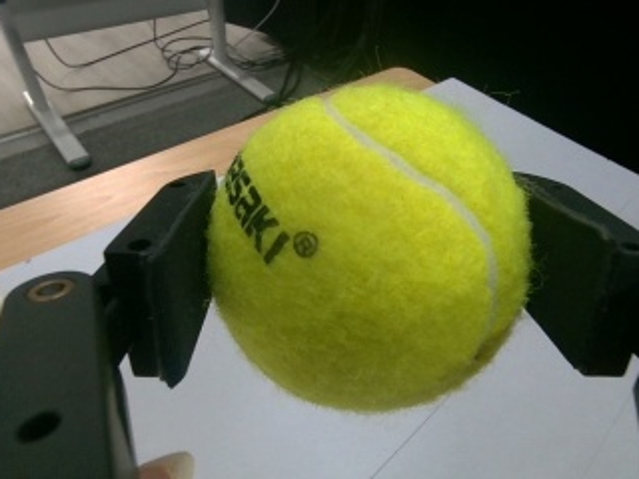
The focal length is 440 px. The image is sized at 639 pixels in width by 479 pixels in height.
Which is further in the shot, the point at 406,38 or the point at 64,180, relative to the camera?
the point at 406,38

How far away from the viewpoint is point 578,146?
1.819 feet

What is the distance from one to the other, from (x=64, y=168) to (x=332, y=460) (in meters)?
1.487

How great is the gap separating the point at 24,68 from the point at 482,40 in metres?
1.487

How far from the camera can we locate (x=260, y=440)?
0.276 meters

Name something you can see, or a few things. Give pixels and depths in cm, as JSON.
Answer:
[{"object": "yellow tennis ball", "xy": [364, 244], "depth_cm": 7.2}]

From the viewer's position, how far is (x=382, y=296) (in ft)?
0.235

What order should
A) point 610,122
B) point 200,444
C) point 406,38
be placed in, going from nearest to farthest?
point 200,444 < point 610,122 < point 406,38

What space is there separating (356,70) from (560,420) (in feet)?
4.903

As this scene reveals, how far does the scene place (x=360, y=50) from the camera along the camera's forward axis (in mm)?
1546

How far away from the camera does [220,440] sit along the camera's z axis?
274 millimetres

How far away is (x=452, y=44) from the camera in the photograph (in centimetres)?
138.8

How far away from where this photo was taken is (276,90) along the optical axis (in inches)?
74.81

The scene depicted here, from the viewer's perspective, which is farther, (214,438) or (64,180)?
(64,180)

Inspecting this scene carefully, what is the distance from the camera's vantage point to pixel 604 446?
0.292 metres

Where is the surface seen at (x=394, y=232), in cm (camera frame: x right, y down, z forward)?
(1.2, -0.1, 7.1)

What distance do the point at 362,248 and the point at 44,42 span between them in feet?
8.195

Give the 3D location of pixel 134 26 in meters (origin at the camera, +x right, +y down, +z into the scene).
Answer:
(-0.952, -1.098, 2.253)
